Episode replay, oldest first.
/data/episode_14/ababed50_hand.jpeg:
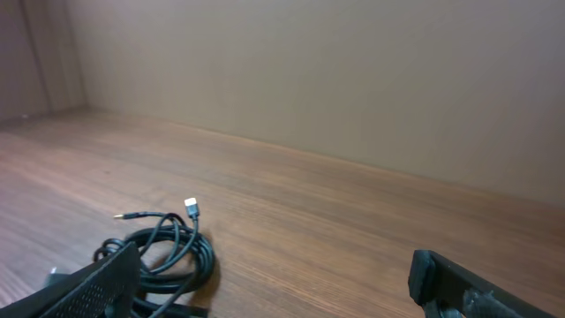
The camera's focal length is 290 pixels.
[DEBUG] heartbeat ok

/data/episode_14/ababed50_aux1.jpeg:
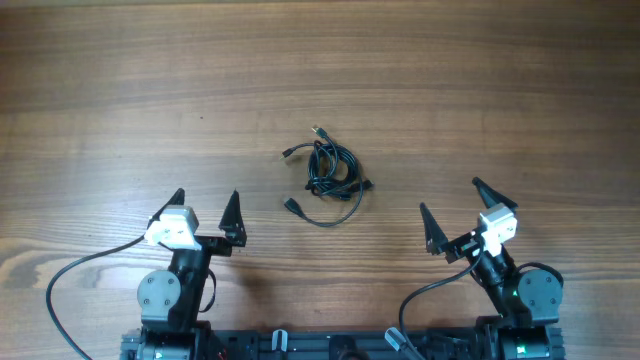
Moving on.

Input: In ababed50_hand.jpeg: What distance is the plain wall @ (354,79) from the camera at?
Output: 0.569m.
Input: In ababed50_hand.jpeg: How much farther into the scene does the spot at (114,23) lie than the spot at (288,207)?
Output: 0.322m.
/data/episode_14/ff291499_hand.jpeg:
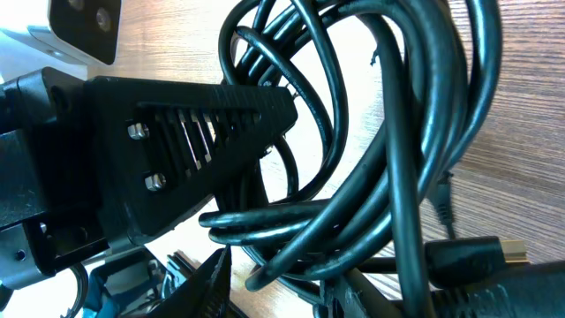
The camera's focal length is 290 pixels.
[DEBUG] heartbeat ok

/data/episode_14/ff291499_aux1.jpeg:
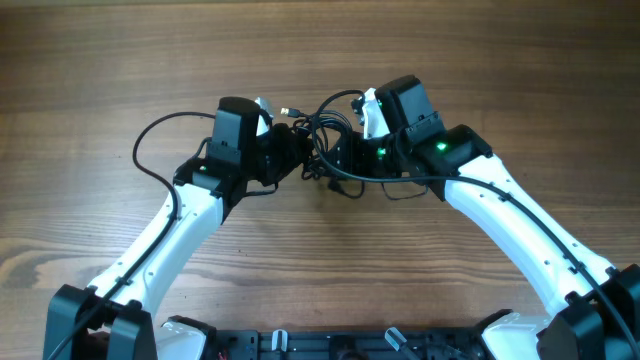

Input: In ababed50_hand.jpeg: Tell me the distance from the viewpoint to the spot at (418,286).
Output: 0.091m.
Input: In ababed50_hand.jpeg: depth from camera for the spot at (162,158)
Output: 0.601m.
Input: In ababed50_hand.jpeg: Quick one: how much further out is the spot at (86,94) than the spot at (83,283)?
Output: 0.884m.
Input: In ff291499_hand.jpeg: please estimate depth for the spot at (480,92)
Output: 0.069m.
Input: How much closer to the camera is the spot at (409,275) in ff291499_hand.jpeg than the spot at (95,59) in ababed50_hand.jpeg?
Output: 0.808m.
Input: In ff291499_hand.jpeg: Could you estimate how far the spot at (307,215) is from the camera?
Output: 0.086m.
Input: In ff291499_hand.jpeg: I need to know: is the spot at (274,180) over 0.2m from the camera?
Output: Yes.
